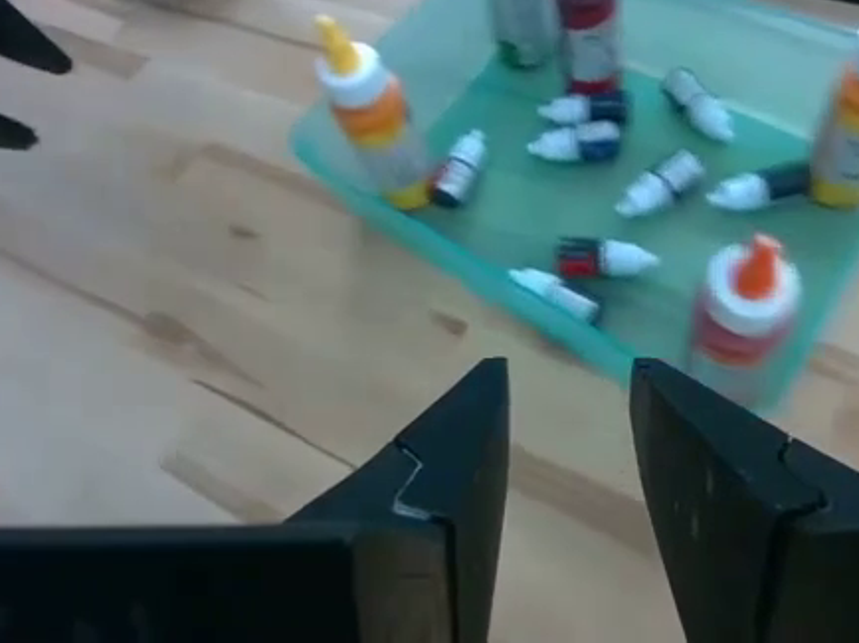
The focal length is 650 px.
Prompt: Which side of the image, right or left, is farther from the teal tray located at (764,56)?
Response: left

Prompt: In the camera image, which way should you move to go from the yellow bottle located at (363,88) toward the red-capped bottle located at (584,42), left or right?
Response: right

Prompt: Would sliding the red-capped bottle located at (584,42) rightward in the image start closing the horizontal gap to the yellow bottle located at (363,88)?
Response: no

